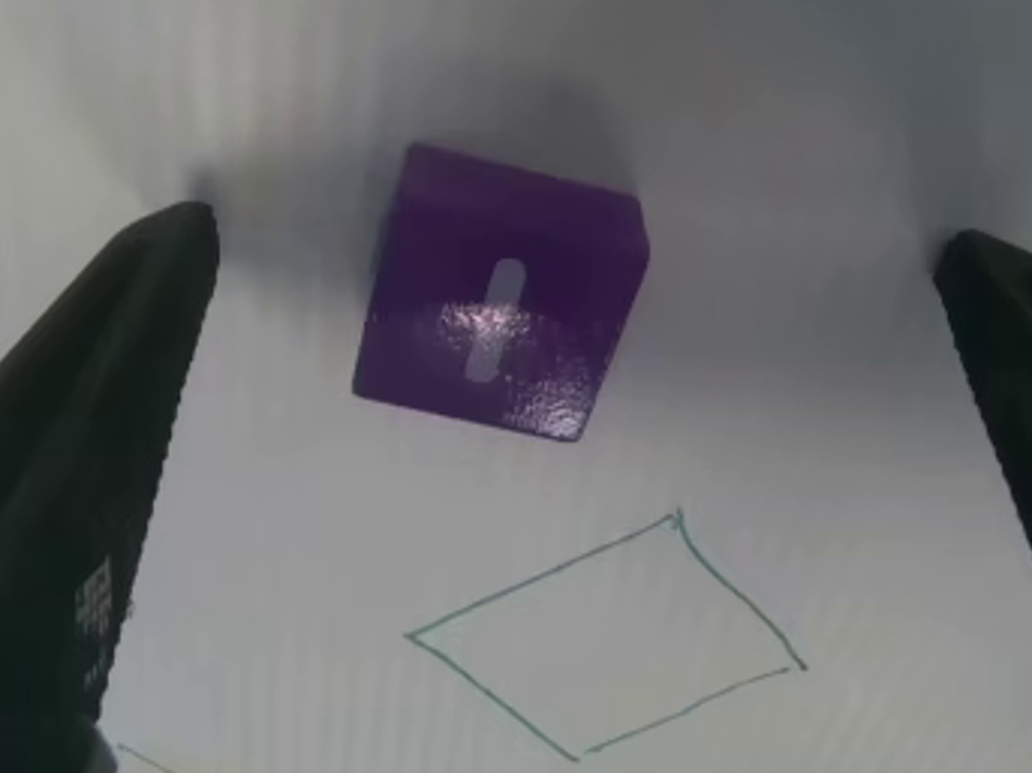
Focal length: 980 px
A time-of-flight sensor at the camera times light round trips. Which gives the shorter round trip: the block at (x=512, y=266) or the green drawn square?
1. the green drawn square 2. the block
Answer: 2.
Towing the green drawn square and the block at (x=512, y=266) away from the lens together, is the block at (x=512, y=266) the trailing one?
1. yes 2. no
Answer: 1.
